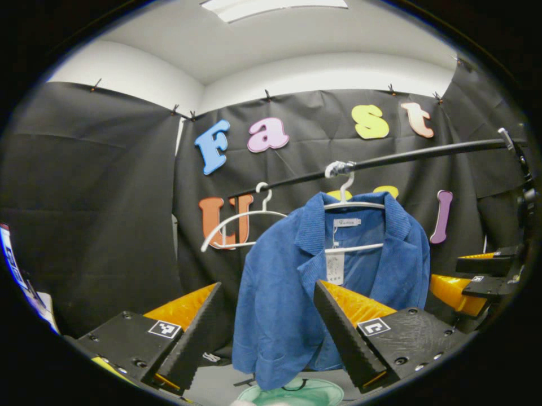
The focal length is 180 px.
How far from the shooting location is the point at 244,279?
32.2 centimetres

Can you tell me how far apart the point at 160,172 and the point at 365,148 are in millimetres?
1065

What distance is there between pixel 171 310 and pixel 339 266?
1.043 ft

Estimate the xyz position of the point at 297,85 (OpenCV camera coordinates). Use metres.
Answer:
(0.187, -0.910, 0.982)

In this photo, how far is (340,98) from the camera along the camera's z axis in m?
0.792

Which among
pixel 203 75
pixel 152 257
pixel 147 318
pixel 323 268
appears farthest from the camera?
pixel 203 75

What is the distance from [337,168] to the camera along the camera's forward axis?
1.089 feet

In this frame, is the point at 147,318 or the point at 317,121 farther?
the point at 317,121

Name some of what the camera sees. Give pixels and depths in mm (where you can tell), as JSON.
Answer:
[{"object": "black rail", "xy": [406, 157], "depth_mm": 234}, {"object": "empty white hanger", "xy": [239, 217]}, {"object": "screen", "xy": [9, 260]}, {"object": "blue jacket", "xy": [298, 282], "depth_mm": 282}]

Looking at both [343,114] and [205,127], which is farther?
[205,127]

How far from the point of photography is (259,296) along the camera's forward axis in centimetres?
29.2

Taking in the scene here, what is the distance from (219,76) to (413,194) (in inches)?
94.57

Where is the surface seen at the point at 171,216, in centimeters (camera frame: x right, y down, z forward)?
(-56.2, 8.7, 91.3)

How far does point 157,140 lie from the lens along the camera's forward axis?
847mm

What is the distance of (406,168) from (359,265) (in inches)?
25.10

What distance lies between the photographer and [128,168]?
685mm

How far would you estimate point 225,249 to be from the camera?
858 mm

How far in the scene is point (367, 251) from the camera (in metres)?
0.318
